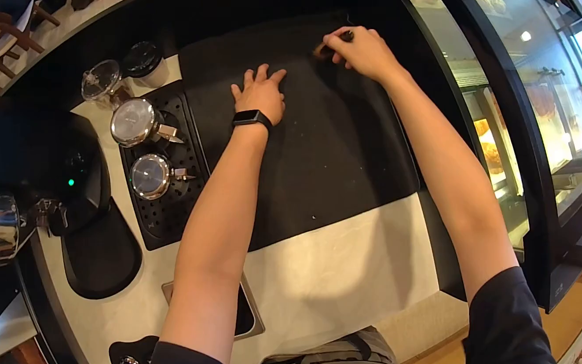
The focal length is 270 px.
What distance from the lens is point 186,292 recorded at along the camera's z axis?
0.247 m

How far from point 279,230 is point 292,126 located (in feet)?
0.672

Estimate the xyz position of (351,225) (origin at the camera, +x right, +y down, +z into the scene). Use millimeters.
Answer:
(121, 84, 524)

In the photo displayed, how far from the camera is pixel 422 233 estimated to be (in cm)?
53.3

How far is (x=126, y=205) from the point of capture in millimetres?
478

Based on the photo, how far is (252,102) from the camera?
43.5 centimetres

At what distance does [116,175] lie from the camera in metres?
0.482

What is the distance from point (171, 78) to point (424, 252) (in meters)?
0.664

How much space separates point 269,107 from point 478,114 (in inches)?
19.07

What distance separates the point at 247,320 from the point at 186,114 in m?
0.430

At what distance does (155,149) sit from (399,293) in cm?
60.2

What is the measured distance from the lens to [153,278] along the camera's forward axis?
470mm

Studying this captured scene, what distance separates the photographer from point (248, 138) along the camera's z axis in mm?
375

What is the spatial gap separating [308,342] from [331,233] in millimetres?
234

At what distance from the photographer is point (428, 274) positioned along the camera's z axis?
0.525 metres

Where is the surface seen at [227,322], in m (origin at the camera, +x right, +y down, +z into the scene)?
(-0.067, 0.146, 0.251)

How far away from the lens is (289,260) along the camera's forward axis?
0.502 metres

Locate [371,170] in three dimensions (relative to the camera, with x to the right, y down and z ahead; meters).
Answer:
(0.162, -0.025, 0.530)
